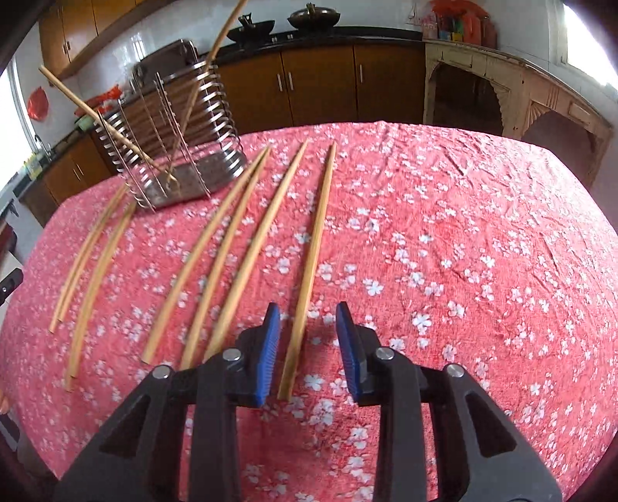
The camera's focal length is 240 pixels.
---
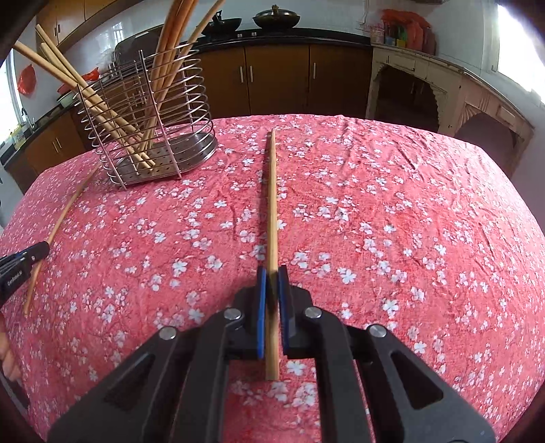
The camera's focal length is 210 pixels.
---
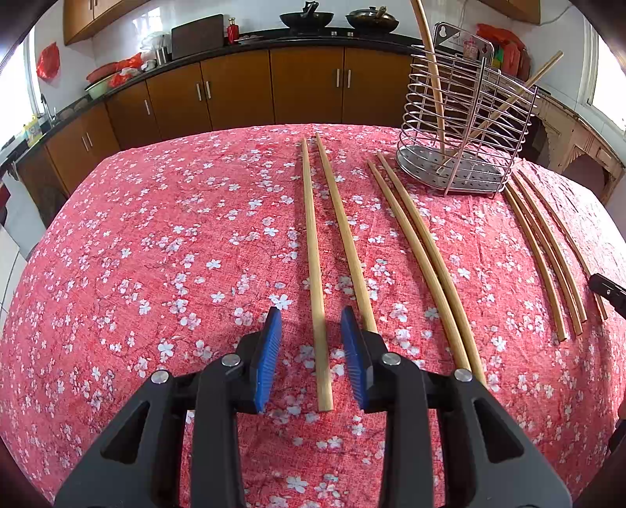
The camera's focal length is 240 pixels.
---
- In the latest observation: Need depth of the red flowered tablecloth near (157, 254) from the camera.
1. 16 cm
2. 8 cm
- 1.
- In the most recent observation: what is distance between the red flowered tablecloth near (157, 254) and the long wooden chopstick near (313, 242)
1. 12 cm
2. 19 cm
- 1.
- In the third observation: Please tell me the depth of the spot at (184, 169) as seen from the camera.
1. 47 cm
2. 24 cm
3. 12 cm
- 2.
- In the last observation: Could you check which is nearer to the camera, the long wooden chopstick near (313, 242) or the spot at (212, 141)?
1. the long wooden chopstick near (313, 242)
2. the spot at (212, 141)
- 1.
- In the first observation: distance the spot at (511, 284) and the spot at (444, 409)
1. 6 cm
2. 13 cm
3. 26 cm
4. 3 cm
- 2.
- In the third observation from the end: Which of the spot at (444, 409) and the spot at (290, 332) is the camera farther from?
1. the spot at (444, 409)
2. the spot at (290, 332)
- 2.
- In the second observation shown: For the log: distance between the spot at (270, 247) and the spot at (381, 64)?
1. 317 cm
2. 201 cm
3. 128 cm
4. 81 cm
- 3.
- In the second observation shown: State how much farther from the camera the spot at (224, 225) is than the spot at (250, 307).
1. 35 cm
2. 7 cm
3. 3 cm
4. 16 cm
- 2.
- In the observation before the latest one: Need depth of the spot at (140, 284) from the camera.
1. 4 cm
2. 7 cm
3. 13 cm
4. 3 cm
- 3.
